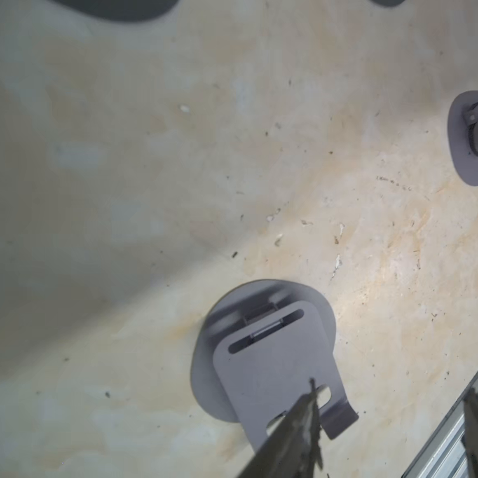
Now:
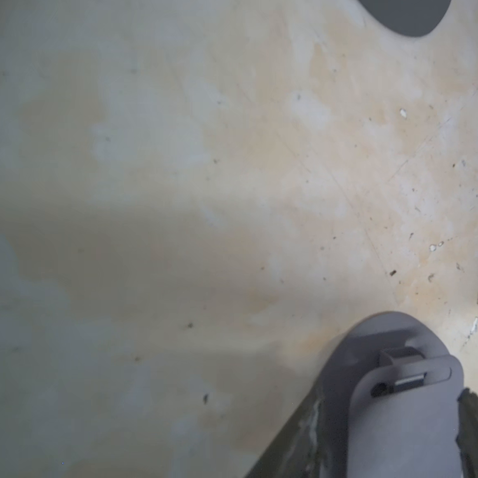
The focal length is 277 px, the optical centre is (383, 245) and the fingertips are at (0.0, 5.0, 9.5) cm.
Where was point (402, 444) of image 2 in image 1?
[273, 370]
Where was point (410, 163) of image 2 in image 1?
[214, 154]
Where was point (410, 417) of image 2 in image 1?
[273, 353]
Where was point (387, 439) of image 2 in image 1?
[258, 371]
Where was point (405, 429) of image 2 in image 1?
[275, 360]
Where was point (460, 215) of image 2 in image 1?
[291, 178]
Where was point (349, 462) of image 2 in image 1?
[231, 398]
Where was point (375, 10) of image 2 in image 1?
[94, 7]
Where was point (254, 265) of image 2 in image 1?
[97, 301]
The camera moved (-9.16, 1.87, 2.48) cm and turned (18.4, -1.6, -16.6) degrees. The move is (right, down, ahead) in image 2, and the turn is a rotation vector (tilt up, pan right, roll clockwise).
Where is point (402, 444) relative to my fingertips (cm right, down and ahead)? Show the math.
Match in image 1: (273, 370)
Lens distortion: small
Without the rotation = (273, 370) rotated by (-18.4, 1.6, 16.6) degrees = (209, 448)
Shift in x = 209 - 402 = -193 px
Pixels from centre = 209 - 383 = -174 px
Depth = (focal length * move right - pixels from centre * move ahead) / shift = (277 * (-9.16) - (-174) * 2.48) / (-193) = (-2537.32 - (-431.52)) / (-193) = -2105.8 / (-193) = 10.9 cm
Right of the camera ≈ 0.7 cm
Down from the camera ≈ 7.3 cm
Offset = (right, down, depth) - fingertips = (0.7, 7.3, 10.9) - (0.0, 5.0, 9.5) = (0.7, 2.3, 1.4) cm
Between the fingers? no
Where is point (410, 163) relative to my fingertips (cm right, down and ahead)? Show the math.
Match in image 1: (214, 154)
Lens distortion: small
Without the rotation = (214, 154) rotated by (-18.4, 1.6, 16.6) degrees = (254, 207)
Shift in x = 254 - 410 = -156 px
Pixels from centre = 254 - 383 = -129 px
Depth = (focal length * move right - pixels from centre * move ahead) / shift = (277 * (-9.16) - (-129) * 2.48) / (-156) = (-2537.32 - (-319.92)) / (-156) = -2217.4 / (-156) = 14.2 cm
Right of the camera ≈ 1.4 cm
Down from the camera ≈ -4.0 cm
Offset = (right, down, depth) - fingertips = (1.4, -4.0, 14.2) - (0.0, 5.0, 9.5) = (1.4, -9.0, 4.7) cm
Between the fingers? no
